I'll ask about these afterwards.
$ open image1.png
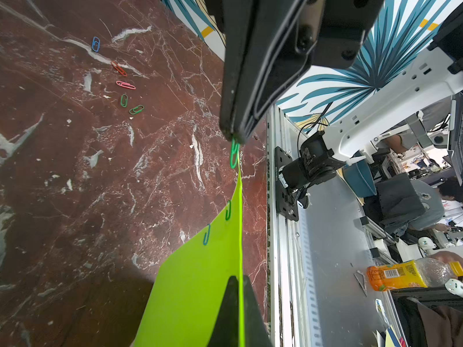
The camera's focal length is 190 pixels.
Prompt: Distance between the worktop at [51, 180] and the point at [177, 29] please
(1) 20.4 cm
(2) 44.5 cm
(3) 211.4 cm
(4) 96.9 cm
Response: 2

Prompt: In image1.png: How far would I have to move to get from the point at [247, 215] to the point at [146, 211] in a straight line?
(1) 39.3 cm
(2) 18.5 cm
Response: 2

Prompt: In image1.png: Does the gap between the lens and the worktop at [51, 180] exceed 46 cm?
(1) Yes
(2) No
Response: 2

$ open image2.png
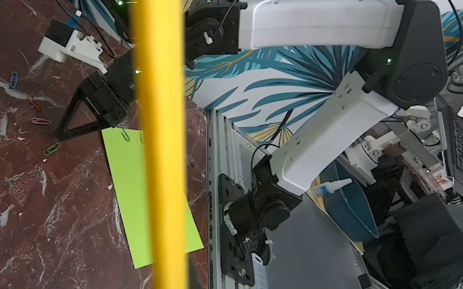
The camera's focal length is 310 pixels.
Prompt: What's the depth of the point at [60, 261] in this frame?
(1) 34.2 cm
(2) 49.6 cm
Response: 1

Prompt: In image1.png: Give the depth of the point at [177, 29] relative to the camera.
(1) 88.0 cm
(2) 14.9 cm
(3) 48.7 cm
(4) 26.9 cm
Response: 3

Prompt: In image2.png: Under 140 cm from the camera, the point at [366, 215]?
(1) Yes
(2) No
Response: 1

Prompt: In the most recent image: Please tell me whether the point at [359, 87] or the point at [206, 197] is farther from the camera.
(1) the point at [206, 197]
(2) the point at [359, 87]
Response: 1

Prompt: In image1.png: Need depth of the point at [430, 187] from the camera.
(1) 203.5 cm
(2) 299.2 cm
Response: 1

